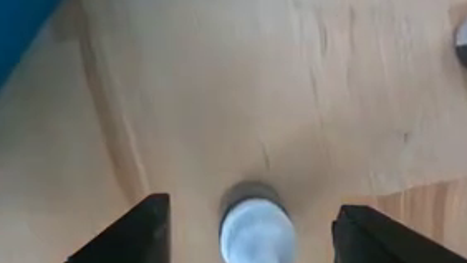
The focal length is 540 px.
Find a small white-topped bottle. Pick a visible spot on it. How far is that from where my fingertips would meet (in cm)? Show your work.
Where the fingertips would meet: at (259, 221), depth ≈ 11.0 cm
Small white-topped bottle: at (254, 237), depth ≈ 11.6 cm
Forward = object depth − fingertip depth = 11.6 − 11.0 = 0.6 cm
Right of the fingertips ≈ -0.1 cm
Down from the fingertips ≈ 0.5 cm
Total distance = √(forward² + right² + down²) = √(0.6² + (-0.1)² + 0.5²) = 0.8 cm
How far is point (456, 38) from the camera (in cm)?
15.0
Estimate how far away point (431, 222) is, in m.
0.15
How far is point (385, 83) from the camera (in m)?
0.15
